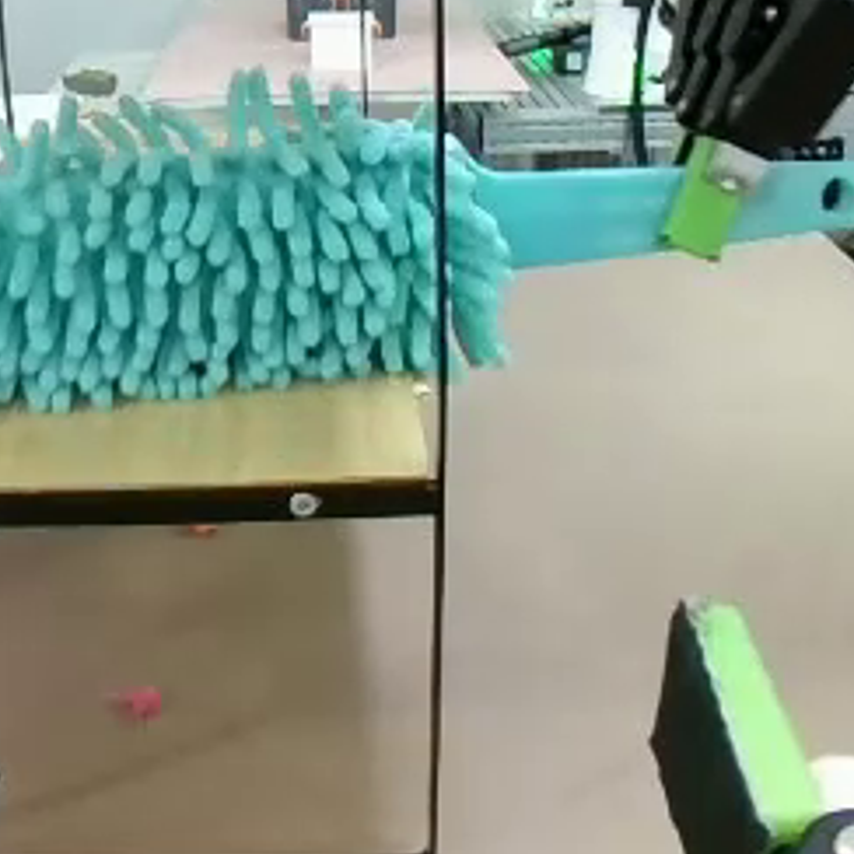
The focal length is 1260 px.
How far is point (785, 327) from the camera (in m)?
0.81
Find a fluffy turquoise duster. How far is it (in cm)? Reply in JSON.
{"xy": [141, 257], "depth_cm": 36.1}
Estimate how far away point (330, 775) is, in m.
0.45
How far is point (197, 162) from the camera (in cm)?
35.4
